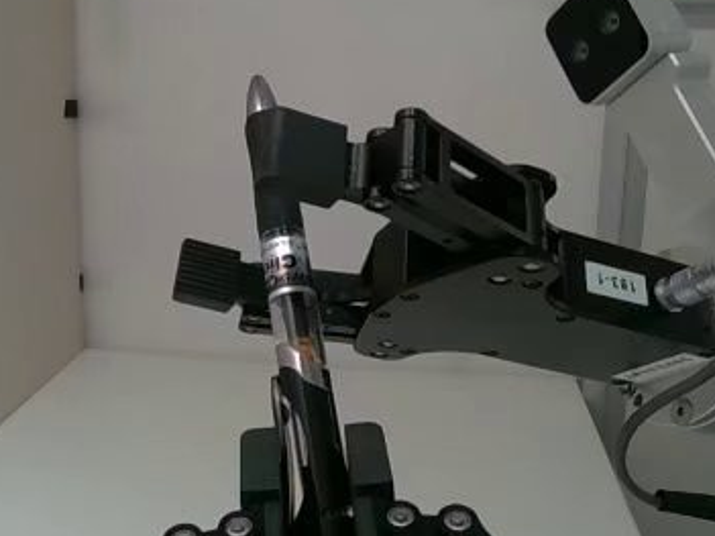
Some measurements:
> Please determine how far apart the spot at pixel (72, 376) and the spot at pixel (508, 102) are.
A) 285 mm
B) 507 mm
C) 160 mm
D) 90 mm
B)
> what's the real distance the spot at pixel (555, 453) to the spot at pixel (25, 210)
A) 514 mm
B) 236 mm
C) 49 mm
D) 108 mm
A)
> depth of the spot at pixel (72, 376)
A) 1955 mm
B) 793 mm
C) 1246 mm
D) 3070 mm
B)
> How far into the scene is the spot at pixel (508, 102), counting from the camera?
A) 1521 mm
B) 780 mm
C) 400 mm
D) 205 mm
B)
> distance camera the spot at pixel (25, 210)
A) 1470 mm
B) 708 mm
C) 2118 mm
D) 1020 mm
B)
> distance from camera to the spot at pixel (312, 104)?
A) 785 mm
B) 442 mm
A)
